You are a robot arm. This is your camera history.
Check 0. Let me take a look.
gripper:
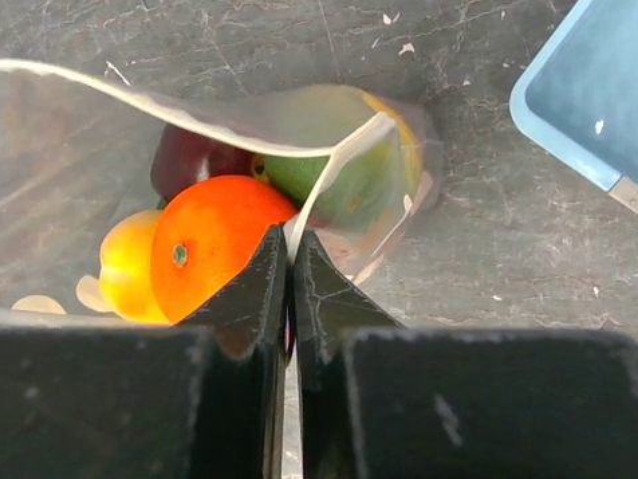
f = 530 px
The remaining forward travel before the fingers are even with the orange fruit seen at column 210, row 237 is 3.4 centimetres.
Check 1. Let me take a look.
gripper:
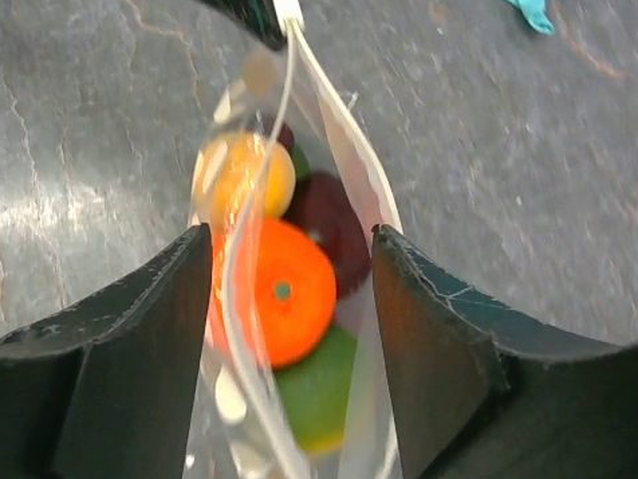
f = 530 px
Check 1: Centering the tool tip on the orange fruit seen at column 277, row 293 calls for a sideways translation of 0.8 centimetres to the left.
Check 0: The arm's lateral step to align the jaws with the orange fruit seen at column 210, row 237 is 3.4 centimetres to the left.
